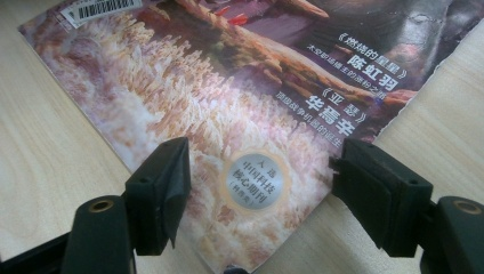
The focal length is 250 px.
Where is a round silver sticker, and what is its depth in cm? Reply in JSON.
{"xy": [255, 176], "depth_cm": 10.5}
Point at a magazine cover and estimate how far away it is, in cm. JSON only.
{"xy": [269, 78], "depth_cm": 12.4}
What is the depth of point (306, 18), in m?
0.139
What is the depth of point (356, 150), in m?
0.081
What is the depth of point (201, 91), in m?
0.122
